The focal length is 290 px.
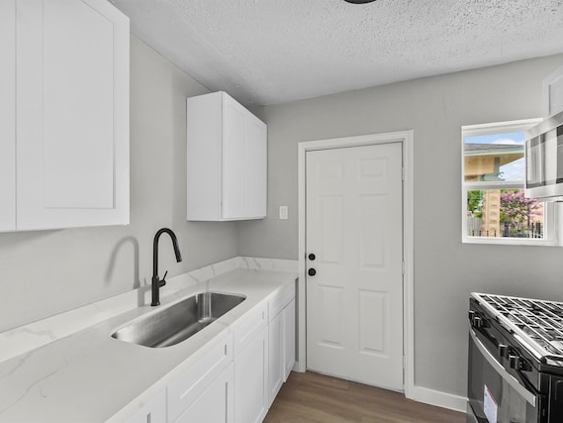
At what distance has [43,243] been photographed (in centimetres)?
123

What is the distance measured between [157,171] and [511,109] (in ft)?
7.92

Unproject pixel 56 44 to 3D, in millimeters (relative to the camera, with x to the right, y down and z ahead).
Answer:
(-765, -569, 954)

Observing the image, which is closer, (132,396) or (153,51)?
(132,396)

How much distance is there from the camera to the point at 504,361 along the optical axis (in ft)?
4.46

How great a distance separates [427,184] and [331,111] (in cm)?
99

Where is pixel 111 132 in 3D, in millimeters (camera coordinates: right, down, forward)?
(-696, -324, 1152)

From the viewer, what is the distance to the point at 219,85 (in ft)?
7.58

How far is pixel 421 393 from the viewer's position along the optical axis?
7.23ft

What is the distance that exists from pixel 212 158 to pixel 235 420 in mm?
1583

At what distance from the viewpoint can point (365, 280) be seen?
2.42m

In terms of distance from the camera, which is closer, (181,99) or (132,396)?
(132,396)

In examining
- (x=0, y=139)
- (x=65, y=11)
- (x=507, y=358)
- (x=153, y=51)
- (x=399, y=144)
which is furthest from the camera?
(x=399, y=144)

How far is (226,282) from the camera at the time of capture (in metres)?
2.25

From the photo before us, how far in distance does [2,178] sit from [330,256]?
2.18 meters

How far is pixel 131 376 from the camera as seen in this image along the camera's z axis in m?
0.97

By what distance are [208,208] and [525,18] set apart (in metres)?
2.12

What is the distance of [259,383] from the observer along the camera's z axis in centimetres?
183

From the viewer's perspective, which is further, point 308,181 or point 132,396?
point 308,181

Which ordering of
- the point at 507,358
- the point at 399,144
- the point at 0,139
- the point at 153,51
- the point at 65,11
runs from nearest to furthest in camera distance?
the point at 0,139
the point at 65,11
the point at 507,358
the point at 153,51
the point at 399,144

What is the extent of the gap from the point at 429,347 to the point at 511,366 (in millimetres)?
1013

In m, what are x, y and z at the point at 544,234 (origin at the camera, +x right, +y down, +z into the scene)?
(1.78, 0.15, 1.99)

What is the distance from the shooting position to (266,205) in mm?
2694
